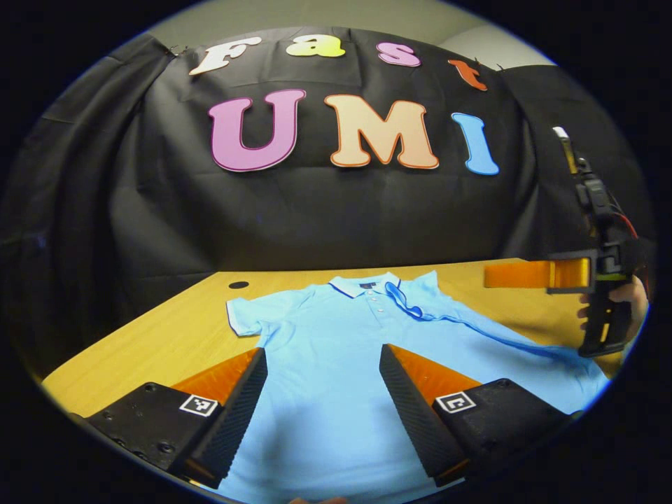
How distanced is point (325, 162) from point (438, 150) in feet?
1.194

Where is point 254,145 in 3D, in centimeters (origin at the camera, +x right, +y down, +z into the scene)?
(-22.9, -35.0, 54.8)

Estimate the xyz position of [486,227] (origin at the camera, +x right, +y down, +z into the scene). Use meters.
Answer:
(0.517, -0.099, 0.636)

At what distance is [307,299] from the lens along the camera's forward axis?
0.438 metres

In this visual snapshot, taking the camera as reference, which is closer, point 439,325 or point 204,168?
point 439,325

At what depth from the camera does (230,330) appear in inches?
11.87

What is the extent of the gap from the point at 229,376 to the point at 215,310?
339 mm

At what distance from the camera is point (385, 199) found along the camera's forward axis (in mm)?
612

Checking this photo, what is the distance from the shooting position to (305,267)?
65.8 centimetres

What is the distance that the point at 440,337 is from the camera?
0.262 meters

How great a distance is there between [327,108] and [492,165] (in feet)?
1.985

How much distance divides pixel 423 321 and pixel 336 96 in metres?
0.716

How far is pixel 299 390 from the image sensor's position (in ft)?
0.599

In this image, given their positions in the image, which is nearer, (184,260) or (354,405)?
(354,405)

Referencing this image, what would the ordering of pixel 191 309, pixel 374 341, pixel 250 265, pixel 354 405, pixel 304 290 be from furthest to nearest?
pixel 250 265 > pixel 304 290 > pixel 191 309 > pixel 374 341 > pixel 354 405

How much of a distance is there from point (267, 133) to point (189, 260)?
0.507 meters

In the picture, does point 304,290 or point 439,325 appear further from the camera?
point 304,290

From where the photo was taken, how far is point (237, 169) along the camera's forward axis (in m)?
0.561

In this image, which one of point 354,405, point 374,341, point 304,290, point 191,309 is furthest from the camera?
point 304,290

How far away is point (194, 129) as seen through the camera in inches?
19.92

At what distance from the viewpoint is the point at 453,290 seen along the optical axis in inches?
16.46

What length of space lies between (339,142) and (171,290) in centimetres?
75.0

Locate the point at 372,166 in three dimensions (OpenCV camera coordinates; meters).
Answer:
(0.107, -0.273, 0.588)
